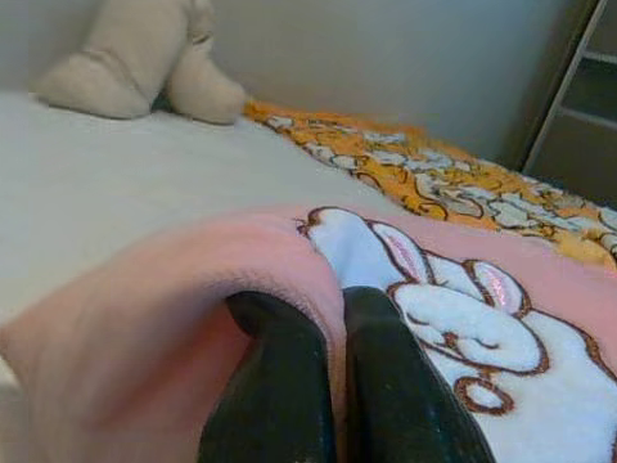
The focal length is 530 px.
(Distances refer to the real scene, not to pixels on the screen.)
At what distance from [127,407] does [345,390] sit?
57 millimetres

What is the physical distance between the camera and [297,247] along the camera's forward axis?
94 mm

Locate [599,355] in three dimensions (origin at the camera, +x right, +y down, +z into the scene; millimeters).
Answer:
(74, 32, 135)

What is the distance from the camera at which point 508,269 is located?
16.9 cm

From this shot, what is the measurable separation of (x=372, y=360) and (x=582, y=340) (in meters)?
0.093

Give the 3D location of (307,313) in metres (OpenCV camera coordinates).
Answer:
(0.000, 0.013, 0.081)

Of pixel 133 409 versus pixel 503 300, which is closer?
pixel 133 409

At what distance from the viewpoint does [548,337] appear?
5.33 inches

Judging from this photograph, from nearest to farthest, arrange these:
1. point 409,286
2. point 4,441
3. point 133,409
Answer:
point 133,409, point 409,286, point 4,441

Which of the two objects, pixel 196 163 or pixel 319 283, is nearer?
pixel 319 283

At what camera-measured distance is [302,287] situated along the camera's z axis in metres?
0.084

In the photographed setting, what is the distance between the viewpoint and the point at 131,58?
114.7 cm

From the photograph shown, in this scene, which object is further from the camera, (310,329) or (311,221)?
(311,221)

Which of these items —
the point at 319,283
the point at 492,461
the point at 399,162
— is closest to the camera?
the point at 492,461

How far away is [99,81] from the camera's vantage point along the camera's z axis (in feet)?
3.605

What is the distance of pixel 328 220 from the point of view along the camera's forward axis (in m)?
0.134

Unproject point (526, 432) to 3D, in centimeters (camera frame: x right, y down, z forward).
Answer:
(4.0, 3.7, 9.7)

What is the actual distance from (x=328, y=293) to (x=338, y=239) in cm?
4.4

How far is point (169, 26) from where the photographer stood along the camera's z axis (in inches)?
46.38

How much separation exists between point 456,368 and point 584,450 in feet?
0.087

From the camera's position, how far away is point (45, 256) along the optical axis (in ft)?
1.818

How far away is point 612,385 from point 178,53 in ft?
4.069

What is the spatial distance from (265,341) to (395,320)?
20 millimetres
